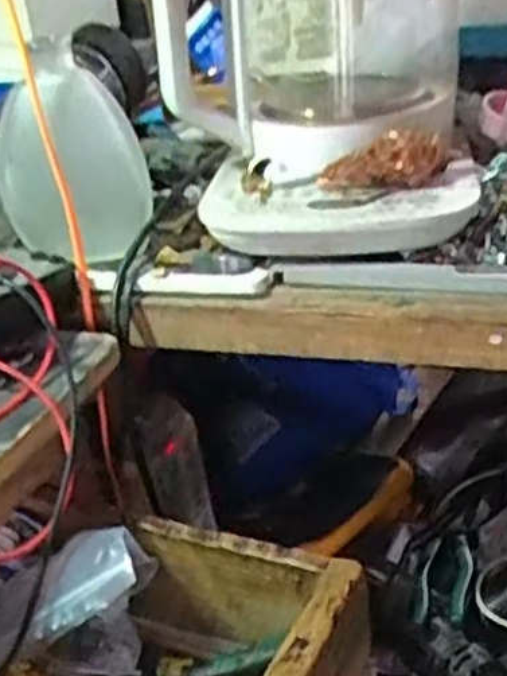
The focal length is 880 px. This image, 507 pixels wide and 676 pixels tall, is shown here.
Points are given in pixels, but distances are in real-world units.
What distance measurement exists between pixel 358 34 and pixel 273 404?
32.3 cm

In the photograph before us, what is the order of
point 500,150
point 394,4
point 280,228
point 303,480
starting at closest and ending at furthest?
point 280,228 < point 500,150 < point 394,4 < point 303,480

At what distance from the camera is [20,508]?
1.716 feet

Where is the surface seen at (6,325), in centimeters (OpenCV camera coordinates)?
(-14.5, -0.6, 52.3)

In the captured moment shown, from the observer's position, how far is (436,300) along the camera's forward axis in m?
0.50

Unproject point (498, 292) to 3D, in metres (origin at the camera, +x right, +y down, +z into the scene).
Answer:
(0.133, -0.022, 0.493)

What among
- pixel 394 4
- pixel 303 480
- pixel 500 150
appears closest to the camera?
pixel 500 150

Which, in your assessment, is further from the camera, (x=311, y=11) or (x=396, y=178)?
(x=311, y=11)

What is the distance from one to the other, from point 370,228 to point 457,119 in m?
0.13

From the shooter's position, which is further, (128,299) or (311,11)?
(311,11)

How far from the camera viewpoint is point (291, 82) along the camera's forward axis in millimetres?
665

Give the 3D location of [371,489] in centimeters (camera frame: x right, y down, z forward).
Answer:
(12.2, 15.6, 89.2)

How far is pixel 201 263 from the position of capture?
560mm

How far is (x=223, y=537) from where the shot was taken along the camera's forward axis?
1.555ft

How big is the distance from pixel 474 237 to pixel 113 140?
0.730ft

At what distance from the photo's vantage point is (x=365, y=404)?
833mm

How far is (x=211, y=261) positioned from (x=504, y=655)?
0.43 metres

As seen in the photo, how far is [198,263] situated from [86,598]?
0.762 feet

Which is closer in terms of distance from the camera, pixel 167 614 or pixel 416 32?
pixel 167 614

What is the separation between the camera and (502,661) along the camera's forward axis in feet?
2.32

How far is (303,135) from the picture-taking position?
56.4 cm

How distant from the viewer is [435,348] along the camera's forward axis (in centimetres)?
49.5

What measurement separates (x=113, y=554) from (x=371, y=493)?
1.679ft
